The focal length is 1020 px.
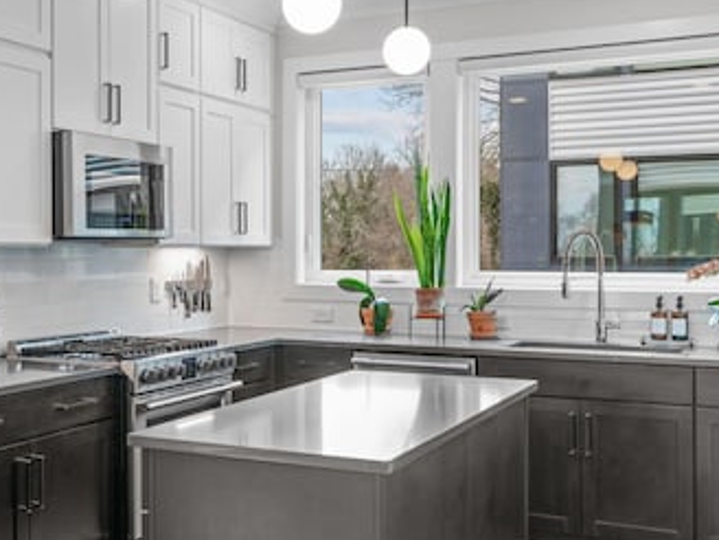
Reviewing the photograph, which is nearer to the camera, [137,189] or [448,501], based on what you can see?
[448,501]

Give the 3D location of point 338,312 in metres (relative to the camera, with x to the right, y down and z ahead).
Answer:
(-0.12, 0.23, 5.56)

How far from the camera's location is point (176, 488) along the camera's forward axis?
2.36 meters

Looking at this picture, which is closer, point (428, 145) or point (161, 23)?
point (161, 23)

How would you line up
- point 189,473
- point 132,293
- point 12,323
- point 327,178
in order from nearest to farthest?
point 189,473, point 12,323, point 132,293, point 327,178

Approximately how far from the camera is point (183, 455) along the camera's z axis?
92.8 inches

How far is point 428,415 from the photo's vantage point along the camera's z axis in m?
2.64

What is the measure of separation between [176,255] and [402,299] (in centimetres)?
121

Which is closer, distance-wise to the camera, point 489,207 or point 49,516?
point 49,516

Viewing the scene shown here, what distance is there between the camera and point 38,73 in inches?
147

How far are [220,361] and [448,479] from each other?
1.90 meters

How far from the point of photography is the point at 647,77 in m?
5.07

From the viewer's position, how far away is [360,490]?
2197 mm

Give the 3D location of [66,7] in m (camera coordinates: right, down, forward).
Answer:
(-1.15, -1.04, 3.90)

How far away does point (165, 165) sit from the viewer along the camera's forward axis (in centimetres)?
451

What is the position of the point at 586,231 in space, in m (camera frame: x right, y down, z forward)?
(1.11, -0.19, 5.14)

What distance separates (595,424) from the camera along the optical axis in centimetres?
442

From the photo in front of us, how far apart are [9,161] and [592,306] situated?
2.84 m

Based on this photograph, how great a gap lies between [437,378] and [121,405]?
4.01 feet

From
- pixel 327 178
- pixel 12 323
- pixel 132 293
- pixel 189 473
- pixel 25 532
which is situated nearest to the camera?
pixel 189 473

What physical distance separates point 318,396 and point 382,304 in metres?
2.33

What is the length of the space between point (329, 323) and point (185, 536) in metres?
3.25

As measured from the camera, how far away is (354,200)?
5.66 m
